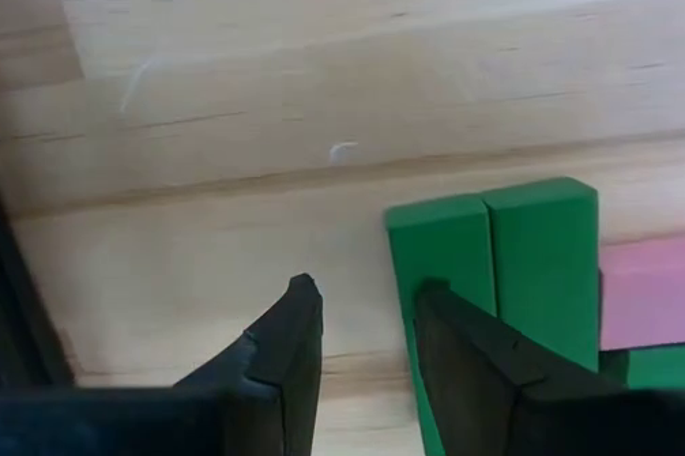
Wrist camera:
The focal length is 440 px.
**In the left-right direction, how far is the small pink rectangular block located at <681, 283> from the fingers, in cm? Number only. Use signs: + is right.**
7.5

